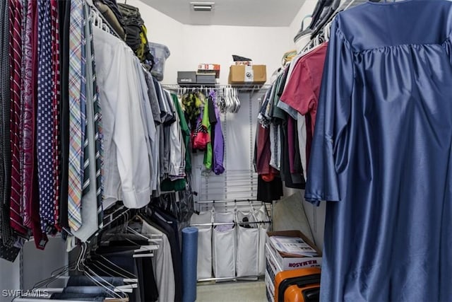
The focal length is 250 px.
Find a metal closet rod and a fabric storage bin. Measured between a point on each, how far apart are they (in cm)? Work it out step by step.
Metal closet rod: pixel (229, 223), depth ≈ 248.2 cm
Fabric storage bin: pixel (262, 237), depth ≈ 237.6 cm
Gap across the image ≈ 32.0 cm
Depth gap = 248.2 - 237.6 = 10.6 cm
Distance = sqrt(gap across the image^2 + depth gap^2) = sqrt(32.0^2 + 10.6^2) = 33.7 cm
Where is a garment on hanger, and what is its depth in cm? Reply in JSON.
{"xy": [120, 123], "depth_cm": 111.8}
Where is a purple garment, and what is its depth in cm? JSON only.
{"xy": [218, 143], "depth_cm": 240.9}
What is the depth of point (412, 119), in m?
1.039
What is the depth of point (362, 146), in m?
1.093
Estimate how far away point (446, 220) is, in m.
1.003
